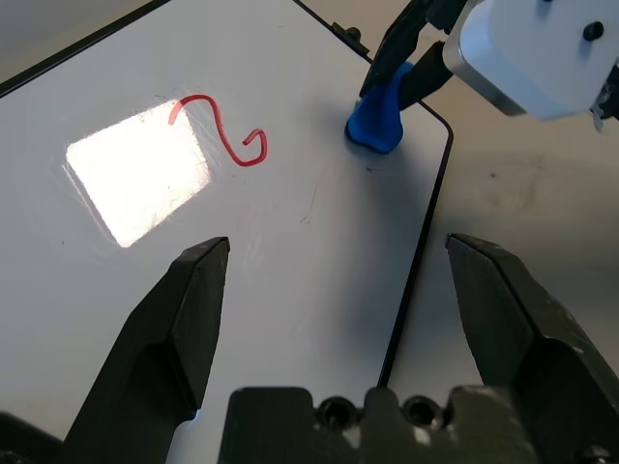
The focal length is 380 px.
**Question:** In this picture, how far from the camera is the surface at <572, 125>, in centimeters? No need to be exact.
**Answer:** 28 cm

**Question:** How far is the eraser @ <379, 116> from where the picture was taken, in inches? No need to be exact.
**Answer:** 10 in

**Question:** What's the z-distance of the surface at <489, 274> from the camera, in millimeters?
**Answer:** 95 mm

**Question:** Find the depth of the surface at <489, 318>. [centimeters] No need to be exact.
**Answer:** 9 cm

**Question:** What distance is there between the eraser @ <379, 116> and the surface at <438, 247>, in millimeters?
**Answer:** 91 mm

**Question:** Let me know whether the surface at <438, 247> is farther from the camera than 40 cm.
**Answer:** no

